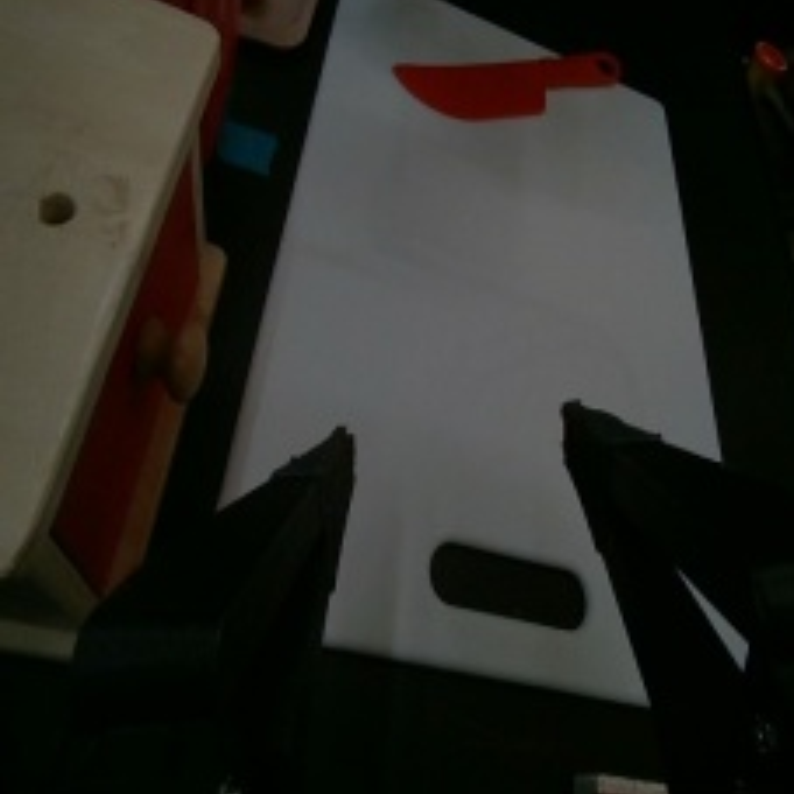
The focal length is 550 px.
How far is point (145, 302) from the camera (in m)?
0.192
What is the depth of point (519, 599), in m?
0.270
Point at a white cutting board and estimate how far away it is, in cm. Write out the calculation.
Pixel: (438, 292)
Opposite edges: (274, 287), (706, 390)
Size in pixels = sqrt((706 - 274)^2 + (390 - 287)^2) = 444 px
True size ≈ 27.8 cm
Distance from the camera = focal length * true size / size in pixels = 550 * 27.8 / 444 = 34.4 cm
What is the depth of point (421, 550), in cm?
26.4
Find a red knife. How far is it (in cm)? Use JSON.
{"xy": [512, 85], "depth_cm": 42.5}
